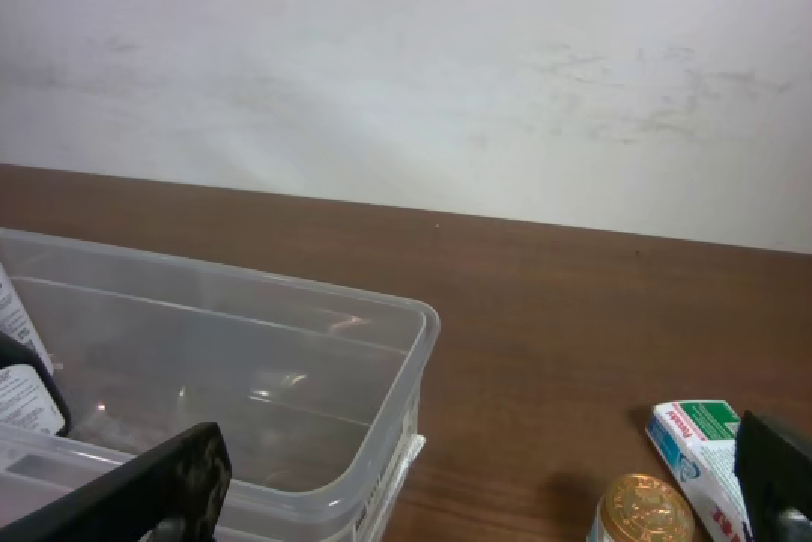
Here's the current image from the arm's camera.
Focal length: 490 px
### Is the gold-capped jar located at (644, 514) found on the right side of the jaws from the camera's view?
yes

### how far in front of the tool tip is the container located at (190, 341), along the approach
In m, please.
around 0.198 metres

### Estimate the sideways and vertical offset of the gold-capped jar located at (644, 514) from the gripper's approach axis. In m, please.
right 0.082 metres, down 0.121 metres

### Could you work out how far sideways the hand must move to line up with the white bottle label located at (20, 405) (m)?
left 0.235 metres

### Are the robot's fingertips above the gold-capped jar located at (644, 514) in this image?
yes

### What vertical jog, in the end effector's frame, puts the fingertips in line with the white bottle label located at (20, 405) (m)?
down 0.101 metres

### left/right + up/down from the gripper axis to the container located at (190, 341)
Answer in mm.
left 180 millimetres, down 105 millimetres

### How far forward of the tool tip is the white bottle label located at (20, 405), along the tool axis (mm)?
around 130 millimetres

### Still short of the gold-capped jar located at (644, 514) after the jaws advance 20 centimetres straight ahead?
no

